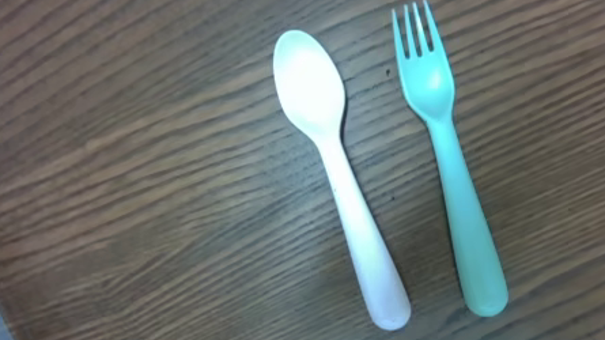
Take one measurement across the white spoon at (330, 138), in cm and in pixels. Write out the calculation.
Actual span ≈ 15.7 cm
Endpoints: (286, 33), (407, 320)
Span in pixels = √((407 − 286)² + (320 − 33)²) = 311 px
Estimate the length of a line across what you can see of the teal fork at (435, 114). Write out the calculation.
Actual span ≈ 16.3 cm
Endpoints: (406, 5), (490, 315)
Span in pixels = √((490 − 406)² + (315 − 5)²) = 321 px
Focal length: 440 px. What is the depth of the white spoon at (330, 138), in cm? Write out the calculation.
Depth = focal length × actual span / span in pixels = 440 × 15.7 / 311 = 22.2 cm
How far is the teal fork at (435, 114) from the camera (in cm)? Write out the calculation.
Depth = focal length × actual span / span in pixels = 440 × 16.3 / 321 = 22.3 cm
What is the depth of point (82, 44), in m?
0.236
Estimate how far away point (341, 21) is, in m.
0.224
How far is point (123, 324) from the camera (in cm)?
24.9
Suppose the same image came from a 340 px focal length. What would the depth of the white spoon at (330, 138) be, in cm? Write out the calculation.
Depth = focal length × actual span / span in pixels = 340 × 15.7 / 311 = 17.2 cm
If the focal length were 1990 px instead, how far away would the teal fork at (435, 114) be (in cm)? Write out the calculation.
Depth = focal length × actual span / span in pixels = 1990 × 16.3 / 321 = 101.0 cm
